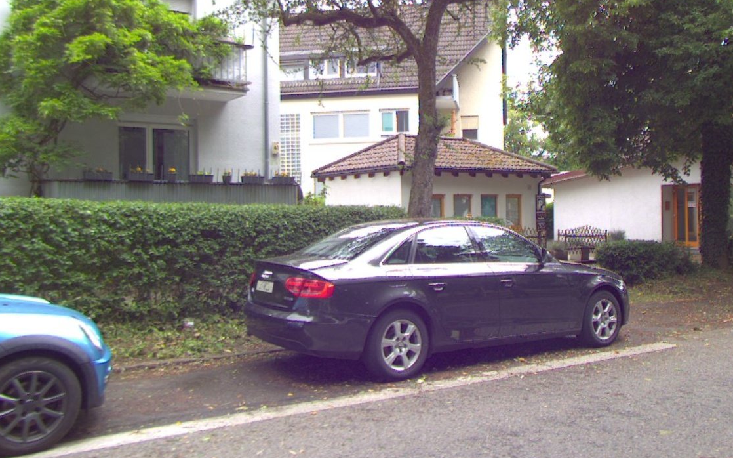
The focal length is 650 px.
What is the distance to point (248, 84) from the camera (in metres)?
15.8

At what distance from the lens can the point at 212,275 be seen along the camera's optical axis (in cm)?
776

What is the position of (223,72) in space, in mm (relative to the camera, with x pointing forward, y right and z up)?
(14214, -3140, 3313)

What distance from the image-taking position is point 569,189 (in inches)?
1100

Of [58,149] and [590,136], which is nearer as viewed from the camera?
[58,149]

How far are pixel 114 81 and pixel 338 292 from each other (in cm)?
853

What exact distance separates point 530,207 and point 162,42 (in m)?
13.2

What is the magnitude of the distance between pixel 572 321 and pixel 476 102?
83.4ft

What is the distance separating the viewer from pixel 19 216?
258 inches

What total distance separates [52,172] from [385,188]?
955 centimetres

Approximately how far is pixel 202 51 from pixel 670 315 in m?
10.5

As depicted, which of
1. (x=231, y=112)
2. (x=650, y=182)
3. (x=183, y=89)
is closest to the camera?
(x=183, y=89)

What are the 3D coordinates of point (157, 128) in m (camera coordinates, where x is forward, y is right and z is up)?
(17.78, -5.72, 2.63)

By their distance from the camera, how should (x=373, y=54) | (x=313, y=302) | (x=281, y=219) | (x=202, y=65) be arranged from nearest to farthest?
(x=313, y=302) → (x=281, y=219) → (x=373, y=54) → (x=202, y=65)

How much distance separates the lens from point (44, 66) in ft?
37.4

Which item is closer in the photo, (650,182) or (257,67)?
(257,67)

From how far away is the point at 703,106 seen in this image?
41.1 ft

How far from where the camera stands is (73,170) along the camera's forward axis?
13554 millimetres

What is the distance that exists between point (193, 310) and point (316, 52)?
20.3 ft

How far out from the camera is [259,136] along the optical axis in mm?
15888

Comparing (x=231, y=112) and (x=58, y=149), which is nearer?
(x=58, y=149)

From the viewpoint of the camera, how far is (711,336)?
7537 millimetres

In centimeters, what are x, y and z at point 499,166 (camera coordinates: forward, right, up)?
(2051, 426, 193)
